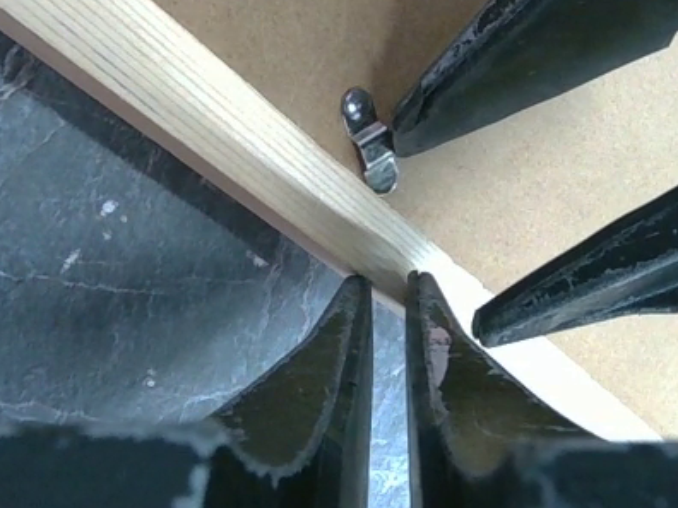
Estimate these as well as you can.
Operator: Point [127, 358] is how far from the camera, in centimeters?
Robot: Its depth is about 14 cm.
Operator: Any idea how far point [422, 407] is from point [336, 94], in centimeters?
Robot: 7 cm or so.
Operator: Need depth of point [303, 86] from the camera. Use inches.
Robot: Maybe 5 in.
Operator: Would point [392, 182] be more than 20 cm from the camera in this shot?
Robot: no
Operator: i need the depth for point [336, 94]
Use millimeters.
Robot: Its depth is about 140 mm.
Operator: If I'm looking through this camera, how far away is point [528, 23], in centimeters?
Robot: I'd say 12 cm.
